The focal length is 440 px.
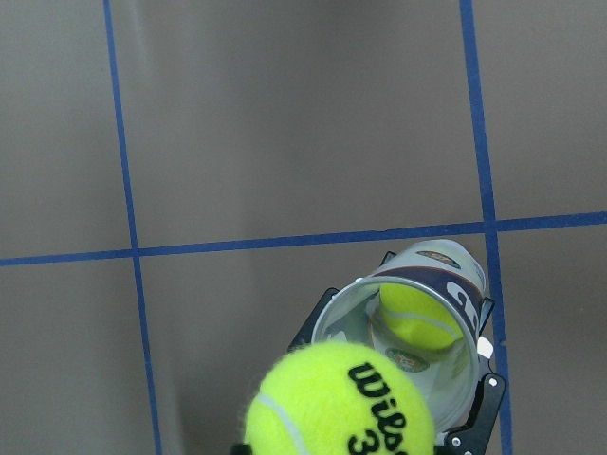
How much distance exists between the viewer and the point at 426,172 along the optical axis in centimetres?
39.9

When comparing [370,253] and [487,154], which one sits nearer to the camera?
[487,154]

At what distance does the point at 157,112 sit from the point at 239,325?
26.3 centimetres

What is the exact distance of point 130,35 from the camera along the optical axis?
0.514 m

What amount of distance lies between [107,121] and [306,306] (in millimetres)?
335

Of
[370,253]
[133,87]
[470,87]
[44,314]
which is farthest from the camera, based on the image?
[44,314]

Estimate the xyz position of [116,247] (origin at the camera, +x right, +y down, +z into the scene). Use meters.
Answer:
(-0.236, 0.028, 0.550)

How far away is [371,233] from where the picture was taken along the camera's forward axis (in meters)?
0.423

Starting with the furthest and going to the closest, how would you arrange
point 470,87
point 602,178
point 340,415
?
point 470,87, point 602,178, point 340,415

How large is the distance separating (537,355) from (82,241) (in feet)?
1.761

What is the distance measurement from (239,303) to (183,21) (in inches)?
12.60

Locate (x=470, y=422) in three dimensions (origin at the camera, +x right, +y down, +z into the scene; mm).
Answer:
(89, 105, 232)

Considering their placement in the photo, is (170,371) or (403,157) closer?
(403,157)

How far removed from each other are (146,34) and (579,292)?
0.514 meters

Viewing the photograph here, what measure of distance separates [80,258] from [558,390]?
55.8 cm

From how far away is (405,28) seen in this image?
1.297 ft

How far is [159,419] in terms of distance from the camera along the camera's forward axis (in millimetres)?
545

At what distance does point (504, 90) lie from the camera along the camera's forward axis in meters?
0.369

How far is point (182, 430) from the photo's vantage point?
532 mm

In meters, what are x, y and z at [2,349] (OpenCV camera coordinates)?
(-0.453, 0.186, 0.655)

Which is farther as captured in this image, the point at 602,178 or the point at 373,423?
the point at 602,178

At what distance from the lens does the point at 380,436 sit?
0.413ft

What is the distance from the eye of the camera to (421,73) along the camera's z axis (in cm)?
39.3
